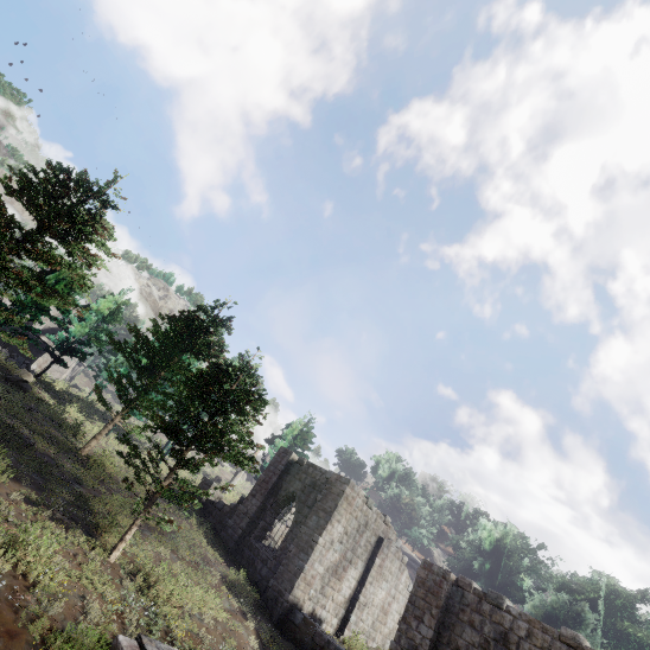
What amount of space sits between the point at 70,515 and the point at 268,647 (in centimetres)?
869

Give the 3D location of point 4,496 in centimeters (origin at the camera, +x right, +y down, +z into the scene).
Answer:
(-957, 509, 1094)

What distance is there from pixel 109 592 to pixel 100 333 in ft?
98.1

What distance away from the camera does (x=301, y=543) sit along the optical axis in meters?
19.0

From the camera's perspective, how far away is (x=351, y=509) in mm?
20280

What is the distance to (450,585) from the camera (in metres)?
15.3

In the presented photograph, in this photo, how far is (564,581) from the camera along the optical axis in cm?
4722

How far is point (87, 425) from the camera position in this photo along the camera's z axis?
2655cm

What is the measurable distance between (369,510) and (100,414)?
26.7 m

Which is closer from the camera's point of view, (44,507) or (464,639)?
(44,507)

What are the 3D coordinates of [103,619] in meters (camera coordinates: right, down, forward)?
(-5.32, 7.03, 9.06)

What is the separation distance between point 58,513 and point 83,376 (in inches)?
3054

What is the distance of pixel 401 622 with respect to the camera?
15.2 metres

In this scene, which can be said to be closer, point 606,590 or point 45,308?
point 45,308

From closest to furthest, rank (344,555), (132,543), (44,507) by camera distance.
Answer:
(44,507) → (132,543) → (344,555)

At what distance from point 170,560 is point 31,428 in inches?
392

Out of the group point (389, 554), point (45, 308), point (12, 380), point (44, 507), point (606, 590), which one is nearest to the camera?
point (44, 507)

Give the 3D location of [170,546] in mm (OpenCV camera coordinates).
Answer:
(-6394, 9026, 15547)

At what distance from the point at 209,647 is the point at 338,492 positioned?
9582mm

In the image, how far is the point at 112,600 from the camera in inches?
391

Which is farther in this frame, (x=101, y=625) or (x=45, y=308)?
(x=45, y=308)

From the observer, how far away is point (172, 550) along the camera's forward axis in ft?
50.9

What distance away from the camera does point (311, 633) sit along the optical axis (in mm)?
16352
